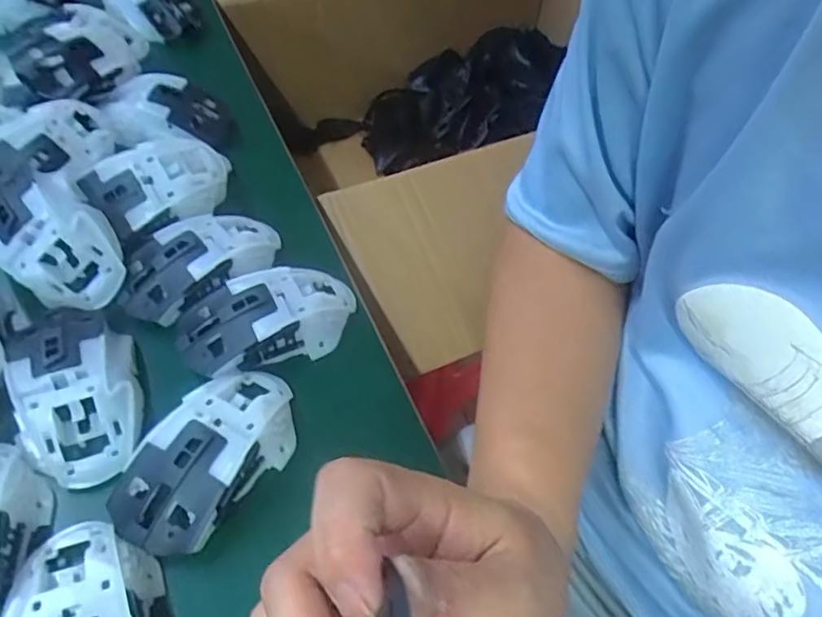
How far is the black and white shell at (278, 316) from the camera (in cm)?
40.2
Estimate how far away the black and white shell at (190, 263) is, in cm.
42.2
